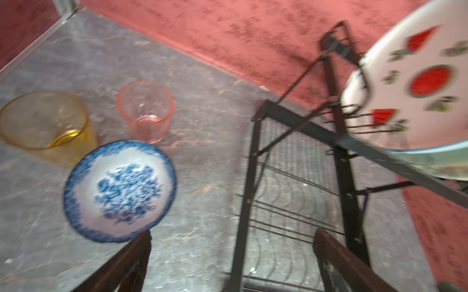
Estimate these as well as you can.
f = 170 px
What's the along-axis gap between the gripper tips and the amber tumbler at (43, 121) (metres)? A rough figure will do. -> Approximately 0.17 metres.
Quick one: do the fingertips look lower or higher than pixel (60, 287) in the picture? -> Higher.
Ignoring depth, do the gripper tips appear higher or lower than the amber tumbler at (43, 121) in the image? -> Lower.
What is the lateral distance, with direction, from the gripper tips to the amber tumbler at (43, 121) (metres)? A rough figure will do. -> Left by 0.28 metres.
